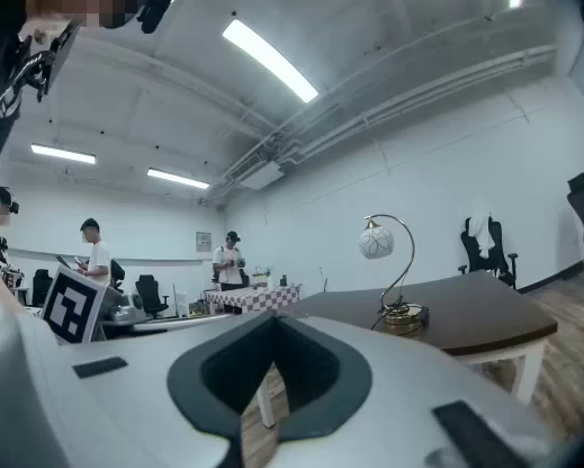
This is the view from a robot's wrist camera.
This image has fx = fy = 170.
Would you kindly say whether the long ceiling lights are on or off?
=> The long ceiling lights are on.
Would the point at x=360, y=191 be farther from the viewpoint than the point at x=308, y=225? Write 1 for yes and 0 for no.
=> 0
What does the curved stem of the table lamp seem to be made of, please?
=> Brass-coloured metal
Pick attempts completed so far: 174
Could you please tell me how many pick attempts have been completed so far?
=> 174 pick attempts
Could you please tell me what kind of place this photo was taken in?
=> It is a large indoor room with white walls, desks and office chairs, like a workshop or lab.
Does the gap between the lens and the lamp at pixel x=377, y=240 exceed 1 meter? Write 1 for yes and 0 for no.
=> 0
